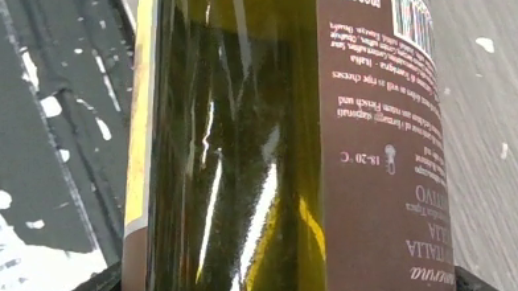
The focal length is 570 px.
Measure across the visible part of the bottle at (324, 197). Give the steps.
Real size ≈ 6.6 cm
Opposite edges: (126, 197), (447, 197)
Size in pixels = 447 - 126 = 321 px
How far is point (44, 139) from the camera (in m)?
0.331
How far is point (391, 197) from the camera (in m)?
0.105
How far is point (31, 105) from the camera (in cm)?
33.2
